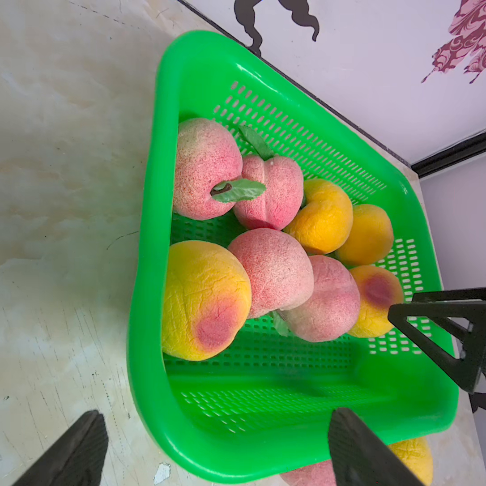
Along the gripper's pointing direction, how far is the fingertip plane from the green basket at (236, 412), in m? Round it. about 0.07 m
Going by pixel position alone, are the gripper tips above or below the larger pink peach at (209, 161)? below
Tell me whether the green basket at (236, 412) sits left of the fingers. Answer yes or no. no
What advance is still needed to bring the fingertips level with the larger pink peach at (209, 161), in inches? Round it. about 6 in
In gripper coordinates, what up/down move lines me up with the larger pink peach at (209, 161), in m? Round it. 0.05 m up
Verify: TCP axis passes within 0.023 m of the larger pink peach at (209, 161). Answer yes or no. no
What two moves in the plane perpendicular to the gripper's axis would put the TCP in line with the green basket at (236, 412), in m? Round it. 0.01 m right, 0.08 m down
